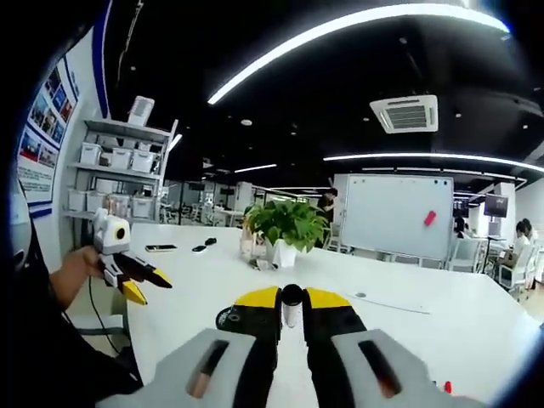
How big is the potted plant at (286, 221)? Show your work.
Physical span: about 24.7 cm
Edges: (273, 200), (304, 248)
Span in pixels = sqrt((304 - 273)^2 + (248 - 200)^2) = 57 px
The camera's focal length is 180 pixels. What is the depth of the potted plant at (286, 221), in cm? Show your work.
Distance from the camera = focal length * physical span / span in pixels = 180 * 24.7 / 57 = 78.0 cm
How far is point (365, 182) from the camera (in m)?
1.35
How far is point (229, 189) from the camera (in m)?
5.72
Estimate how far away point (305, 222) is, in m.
0.74
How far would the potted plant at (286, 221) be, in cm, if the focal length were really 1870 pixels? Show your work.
Distance from the camera = focal length * physical span / span in pixels = 1870 * 24.7 / 57 = 810.3 cm
